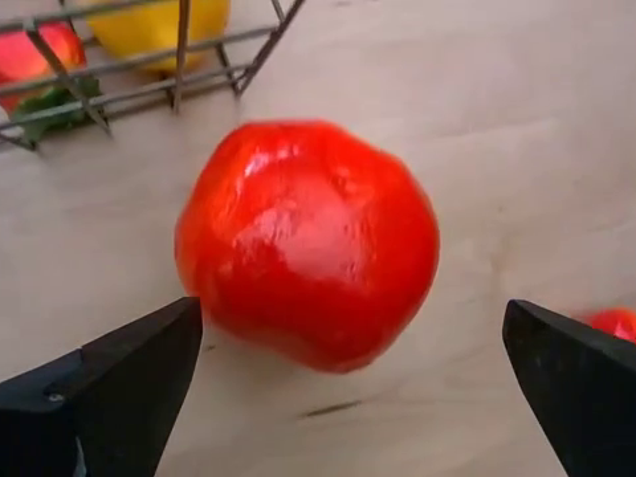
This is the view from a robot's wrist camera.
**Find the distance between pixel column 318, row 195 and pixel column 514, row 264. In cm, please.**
13 cm

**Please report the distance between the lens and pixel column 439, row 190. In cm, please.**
19 cm

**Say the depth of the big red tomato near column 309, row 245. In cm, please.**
11 cm

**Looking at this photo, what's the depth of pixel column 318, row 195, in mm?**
114 mm

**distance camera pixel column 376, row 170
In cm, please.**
12 cm

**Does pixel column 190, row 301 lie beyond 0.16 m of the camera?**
no

